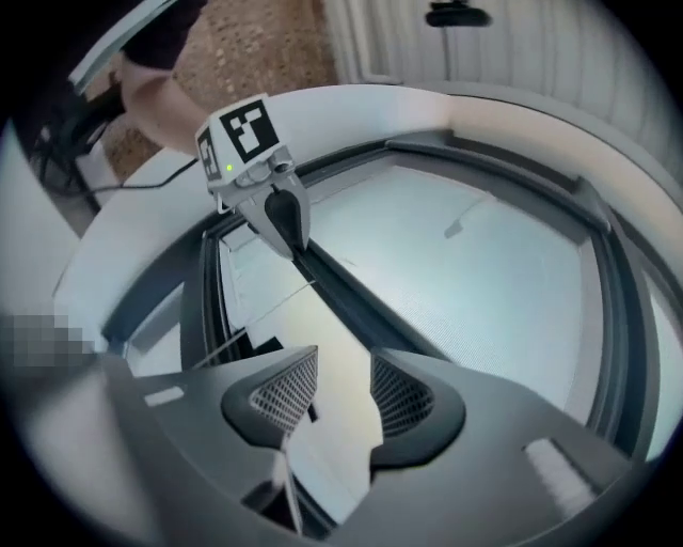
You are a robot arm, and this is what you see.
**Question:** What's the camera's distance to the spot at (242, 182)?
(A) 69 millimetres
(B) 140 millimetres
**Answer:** B

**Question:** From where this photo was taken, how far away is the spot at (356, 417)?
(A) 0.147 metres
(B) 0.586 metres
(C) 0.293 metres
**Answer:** A

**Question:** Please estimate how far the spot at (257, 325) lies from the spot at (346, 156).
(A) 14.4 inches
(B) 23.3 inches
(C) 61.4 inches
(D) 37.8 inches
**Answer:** B

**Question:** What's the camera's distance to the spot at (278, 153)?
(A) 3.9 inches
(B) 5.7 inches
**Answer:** B

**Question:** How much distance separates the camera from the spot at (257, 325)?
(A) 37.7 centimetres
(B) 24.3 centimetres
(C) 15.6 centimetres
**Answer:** B

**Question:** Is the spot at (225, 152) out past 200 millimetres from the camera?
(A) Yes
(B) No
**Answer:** B

